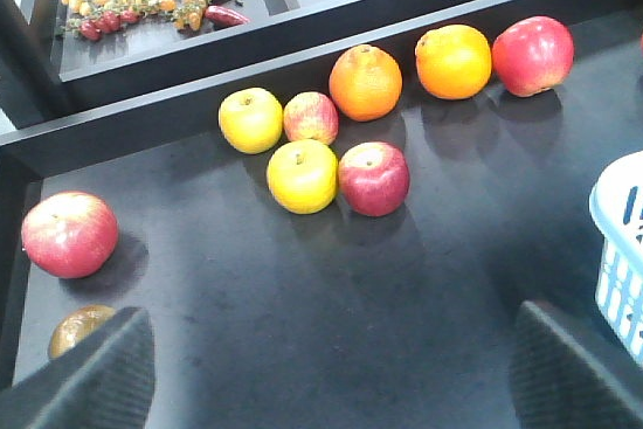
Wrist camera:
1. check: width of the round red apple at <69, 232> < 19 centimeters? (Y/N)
Y
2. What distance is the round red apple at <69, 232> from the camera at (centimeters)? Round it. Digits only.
60
